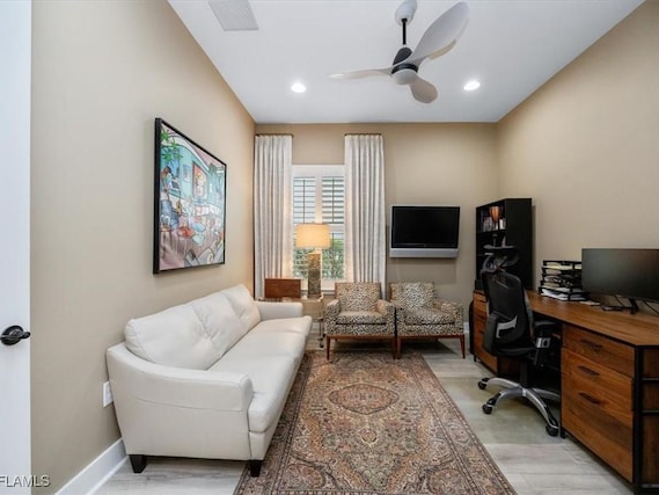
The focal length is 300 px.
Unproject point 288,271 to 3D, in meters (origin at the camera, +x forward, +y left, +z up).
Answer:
(4.26, 0.57, -0.35)

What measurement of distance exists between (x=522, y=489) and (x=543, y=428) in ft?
2.31

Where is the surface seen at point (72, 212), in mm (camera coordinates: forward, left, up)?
(1459, 1214, 165)

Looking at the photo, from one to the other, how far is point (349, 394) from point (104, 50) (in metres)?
2.84

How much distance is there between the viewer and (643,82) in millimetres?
2077

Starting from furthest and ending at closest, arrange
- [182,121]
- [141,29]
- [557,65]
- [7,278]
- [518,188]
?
[518,188]
[557,65]
[182,121]
[141,29]
[7,278]

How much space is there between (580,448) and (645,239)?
1529mm

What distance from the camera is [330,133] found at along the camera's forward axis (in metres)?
4.31

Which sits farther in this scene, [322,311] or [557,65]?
[322,311]

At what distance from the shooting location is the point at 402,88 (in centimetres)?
327

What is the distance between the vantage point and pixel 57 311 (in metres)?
1.39

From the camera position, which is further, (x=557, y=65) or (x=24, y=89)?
(x=557, y=65)

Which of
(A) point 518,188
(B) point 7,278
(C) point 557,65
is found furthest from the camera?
(A) point 518,188

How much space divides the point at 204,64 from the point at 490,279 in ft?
10.3

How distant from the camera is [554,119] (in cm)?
302

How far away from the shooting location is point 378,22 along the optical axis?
2305 millimetres

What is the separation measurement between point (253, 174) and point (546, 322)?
3742 mm

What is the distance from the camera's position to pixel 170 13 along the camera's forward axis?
7.30 ft

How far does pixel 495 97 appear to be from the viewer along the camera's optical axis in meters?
3.48

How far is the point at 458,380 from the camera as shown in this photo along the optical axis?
2.82m

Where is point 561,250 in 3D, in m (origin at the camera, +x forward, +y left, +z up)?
(2.97, -2.39, -0.04)

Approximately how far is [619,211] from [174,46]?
12.1ft
